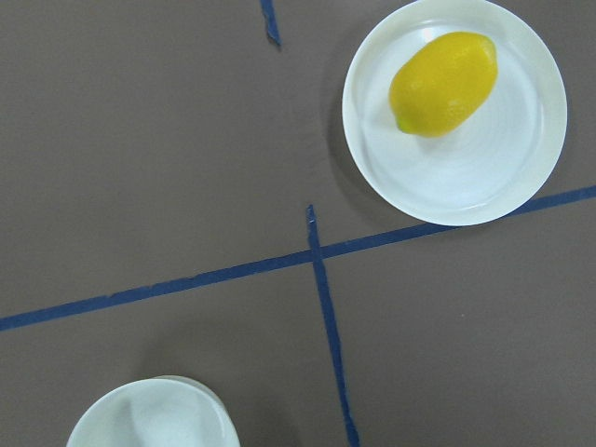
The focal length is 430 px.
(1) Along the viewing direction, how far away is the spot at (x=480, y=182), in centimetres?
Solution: 37.5
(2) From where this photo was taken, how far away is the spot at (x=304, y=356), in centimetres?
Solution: 36.6
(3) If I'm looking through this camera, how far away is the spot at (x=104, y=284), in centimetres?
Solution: 35.7
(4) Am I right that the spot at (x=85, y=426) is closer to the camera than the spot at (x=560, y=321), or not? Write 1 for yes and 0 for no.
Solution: 1
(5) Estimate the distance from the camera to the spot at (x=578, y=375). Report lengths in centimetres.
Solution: 38.2
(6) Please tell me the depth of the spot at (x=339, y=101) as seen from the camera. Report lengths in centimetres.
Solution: 37.9
